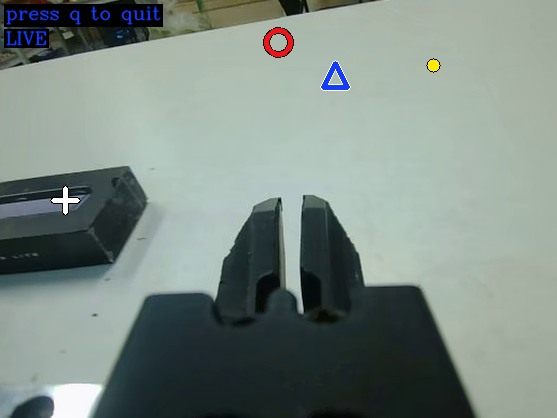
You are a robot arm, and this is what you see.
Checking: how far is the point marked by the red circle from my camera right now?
46.6 centimetres.
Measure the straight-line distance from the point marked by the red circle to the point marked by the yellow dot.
24.4 centimetres.
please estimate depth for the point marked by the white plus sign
18.3 centimetres.
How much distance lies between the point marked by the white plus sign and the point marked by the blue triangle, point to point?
26.0 centimetres.
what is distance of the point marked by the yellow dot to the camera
30.1 centimetres.
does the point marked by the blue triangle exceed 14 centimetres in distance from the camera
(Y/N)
Y.
